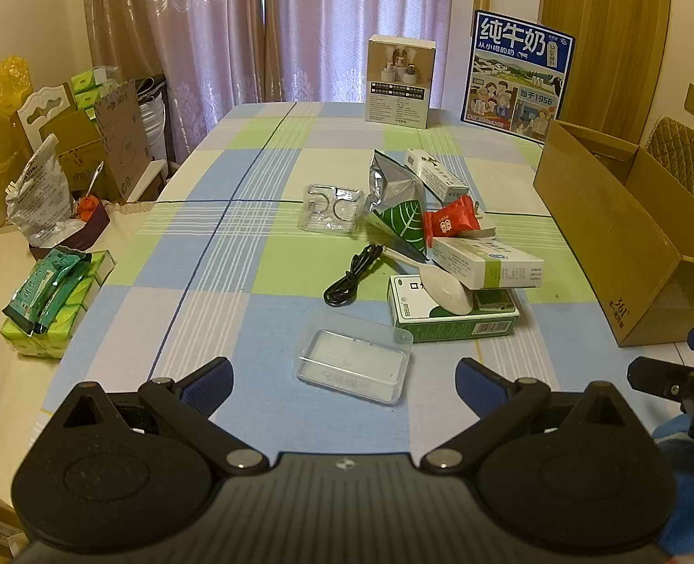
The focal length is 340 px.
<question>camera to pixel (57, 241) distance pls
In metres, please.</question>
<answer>0.704 metres</answer>
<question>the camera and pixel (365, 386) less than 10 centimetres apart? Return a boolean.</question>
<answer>false</answer>
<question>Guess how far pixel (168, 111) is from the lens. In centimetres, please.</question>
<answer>135.5 centimetres</answer>
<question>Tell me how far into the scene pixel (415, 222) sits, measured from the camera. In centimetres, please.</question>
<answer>37.1 centimetres</answer>
